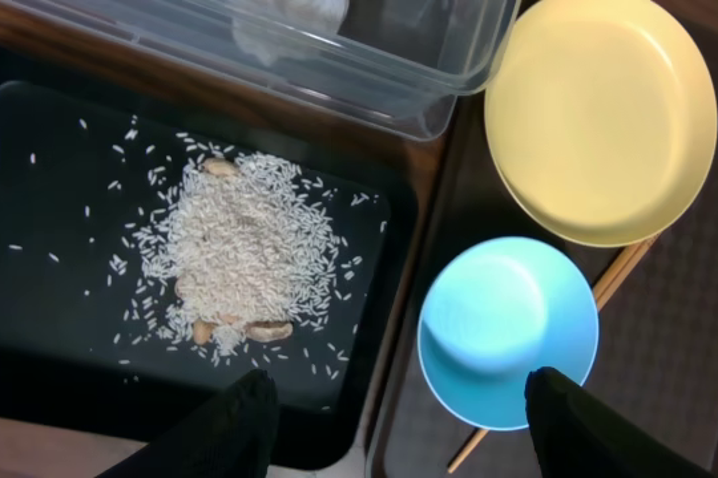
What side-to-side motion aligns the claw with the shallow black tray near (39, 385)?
Just about 21.4cm to the left.

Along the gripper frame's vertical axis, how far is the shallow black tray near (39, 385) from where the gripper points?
It's 11.9cm down.

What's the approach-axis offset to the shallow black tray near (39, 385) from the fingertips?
12.0cm more.

